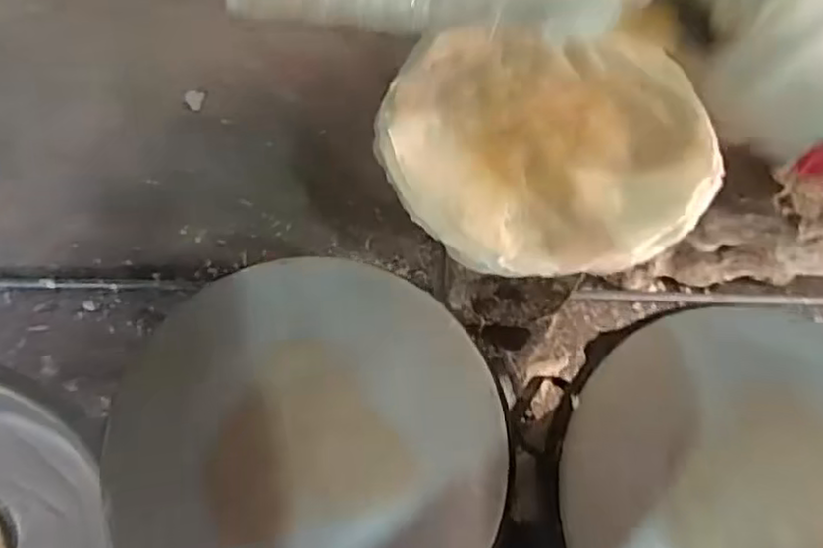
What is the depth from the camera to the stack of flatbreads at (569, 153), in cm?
79.6
